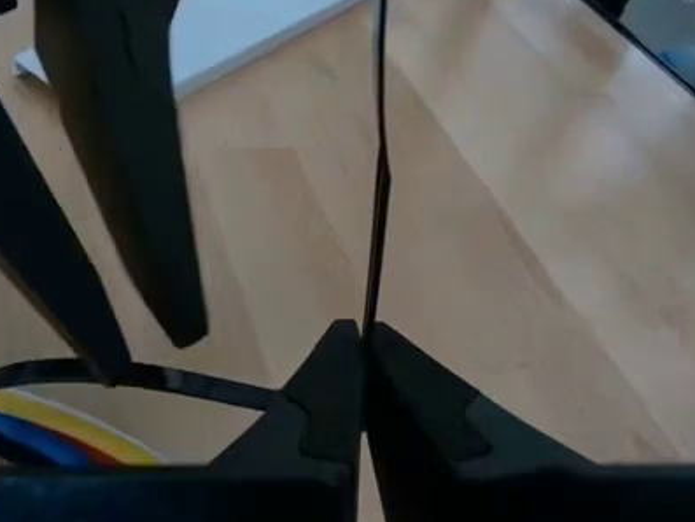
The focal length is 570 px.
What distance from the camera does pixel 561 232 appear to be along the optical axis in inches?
10.24

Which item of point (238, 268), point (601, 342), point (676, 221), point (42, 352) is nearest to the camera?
point (42, 352)

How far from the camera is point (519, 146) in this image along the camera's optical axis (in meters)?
0.299

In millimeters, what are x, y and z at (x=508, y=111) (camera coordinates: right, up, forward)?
(90, 84, 321)

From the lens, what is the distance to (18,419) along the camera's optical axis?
136 millimetres

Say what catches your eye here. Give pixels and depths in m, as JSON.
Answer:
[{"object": "thin black ziptie", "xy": [380, 137], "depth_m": 0.263}]

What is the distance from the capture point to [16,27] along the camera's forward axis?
0.759ft

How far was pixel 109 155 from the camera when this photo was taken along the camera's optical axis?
0.086 metres

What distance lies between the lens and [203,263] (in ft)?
0.612

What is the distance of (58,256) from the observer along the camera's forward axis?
8.7cm

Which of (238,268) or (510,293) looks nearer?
(238,268)

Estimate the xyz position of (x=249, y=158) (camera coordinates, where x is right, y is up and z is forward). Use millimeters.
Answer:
(-40, 41, 226)

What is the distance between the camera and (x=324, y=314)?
0.619ft

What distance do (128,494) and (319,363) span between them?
52mm

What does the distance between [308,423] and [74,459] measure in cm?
9.8

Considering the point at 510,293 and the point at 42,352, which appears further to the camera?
the point at 510,293

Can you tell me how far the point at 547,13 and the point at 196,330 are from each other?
452mm

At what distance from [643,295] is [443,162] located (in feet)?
0.338
